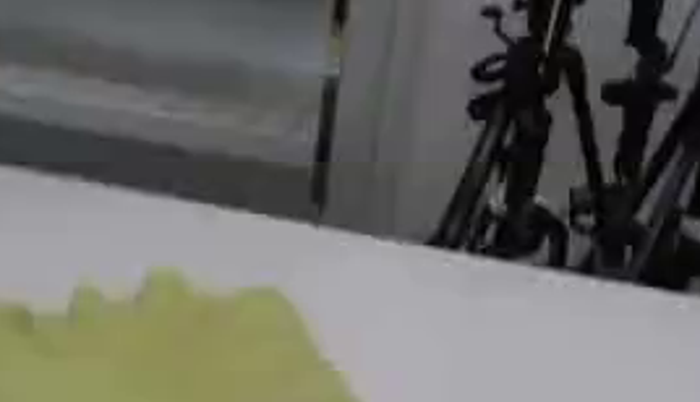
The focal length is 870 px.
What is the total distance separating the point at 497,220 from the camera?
1.16m

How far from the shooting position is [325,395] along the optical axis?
437 mm

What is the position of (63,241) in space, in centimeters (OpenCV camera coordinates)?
(-19.7, 2.9, 60.0)

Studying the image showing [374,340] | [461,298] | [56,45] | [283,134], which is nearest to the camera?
[374,340]

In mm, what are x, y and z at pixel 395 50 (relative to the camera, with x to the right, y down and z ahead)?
(82, -263, 1570)

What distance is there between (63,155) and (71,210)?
0.99 metres

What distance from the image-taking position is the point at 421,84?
62.03 inches

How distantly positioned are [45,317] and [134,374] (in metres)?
0.08

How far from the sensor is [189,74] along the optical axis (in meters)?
1.41

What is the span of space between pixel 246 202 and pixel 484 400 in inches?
43.21

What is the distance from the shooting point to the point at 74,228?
622 millimetres

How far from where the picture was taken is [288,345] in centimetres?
48.0

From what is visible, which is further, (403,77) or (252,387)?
(403,77)

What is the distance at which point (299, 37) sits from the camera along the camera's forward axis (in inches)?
58.02

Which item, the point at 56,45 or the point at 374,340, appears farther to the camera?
the point at 56,45

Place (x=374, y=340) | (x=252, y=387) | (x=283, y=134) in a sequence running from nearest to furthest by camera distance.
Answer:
(x=252, y=387), (x=374, y=340), (x=283, y=134)

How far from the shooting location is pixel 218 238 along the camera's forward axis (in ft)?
2.10

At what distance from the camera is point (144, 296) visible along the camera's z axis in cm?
52.0

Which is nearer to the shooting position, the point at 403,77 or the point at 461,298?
the point at 461,298

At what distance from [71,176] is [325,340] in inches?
46.65

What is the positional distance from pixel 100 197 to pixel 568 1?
0.63 metres

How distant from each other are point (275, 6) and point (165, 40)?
0.20 metres

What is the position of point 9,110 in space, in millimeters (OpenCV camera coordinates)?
(-468, -121, 1215)
